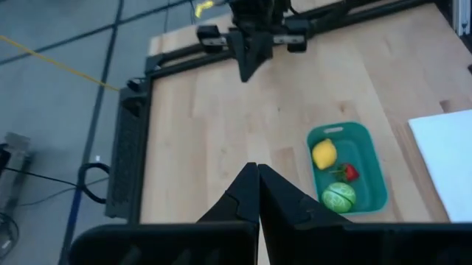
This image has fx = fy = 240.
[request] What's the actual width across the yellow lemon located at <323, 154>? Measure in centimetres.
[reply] roughly 4.1 centimetres
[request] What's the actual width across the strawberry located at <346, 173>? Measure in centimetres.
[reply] roughly 3.5 centimetres
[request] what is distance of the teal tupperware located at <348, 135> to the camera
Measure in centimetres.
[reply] roughly 45.0 centimetres
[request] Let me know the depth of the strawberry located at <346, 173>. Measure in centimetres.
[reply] roughly 41.6 centimetres
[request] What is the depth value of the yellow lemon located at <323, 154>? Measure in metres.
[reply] roughly 0.425 metres
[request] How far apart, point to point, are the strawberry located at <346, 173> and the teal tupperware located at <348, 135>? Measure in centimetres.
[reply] roughly 7.7 centimetres
